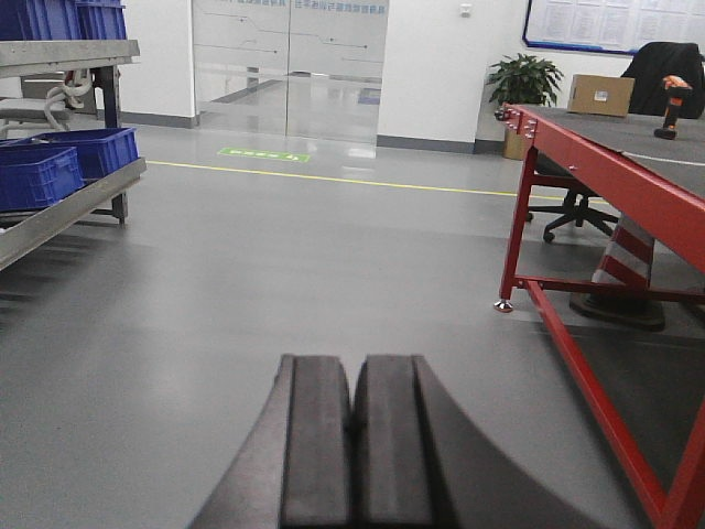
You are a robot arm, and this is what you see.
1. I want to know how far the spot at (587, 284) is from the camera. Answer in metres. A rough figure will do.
2.17m
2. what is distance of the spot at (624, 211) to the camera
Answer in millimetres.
1220mm
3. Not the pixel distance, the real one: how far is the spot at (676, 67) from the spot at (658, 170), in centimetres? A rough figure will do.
203cm
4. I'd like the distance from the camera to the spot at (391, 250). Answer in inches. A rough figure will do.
107in
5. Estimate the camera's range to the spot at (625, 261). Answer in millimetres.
2152mm
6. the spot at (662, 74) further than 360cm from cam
no
